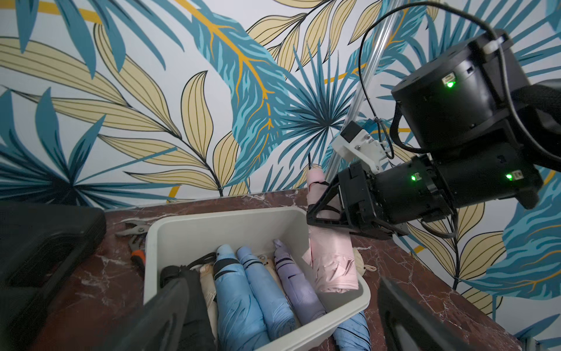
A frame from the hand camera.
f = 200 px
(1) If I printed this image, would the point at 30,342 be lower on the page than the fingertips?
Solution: Yes.
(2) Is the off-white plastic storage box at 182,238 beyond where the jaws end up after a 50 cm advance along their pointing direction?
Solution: no
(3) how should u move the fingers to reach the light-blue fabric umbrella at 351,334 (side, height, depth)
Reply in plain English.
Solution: 12.9 cm right, 31.0 cm down and 13.1 cm forward to reach the light-blue fabric umbrella at 351,334.
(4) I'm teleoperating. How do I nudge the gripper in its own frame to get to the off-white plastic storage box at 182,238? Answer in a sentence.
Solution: Measured from the fingertips in the gripper's frame, the off-white plastic storage box at 182,238 lies 16.1 cm left, 14.5 cm down and 18.2 cm forward.
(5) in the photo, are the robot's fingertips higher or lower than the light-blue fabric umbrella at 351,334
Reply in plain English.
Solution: In the photo, the robot's fingertips appear higher than the light-blue fabric umbrella at 351,334.
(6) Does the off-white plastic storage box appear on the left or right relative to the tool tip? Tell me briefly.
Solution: Easy: left.
